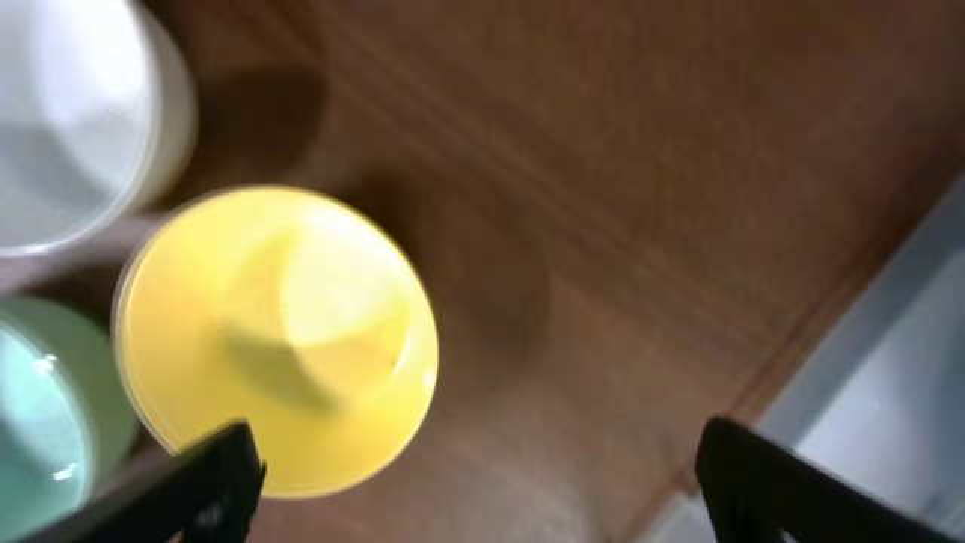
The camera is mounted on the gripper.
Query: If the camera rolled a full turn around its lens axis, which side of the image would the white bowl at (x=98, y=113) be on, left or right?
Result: left
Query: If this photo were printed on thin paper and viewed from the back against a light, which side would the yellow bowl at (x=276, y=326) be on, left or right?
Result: right
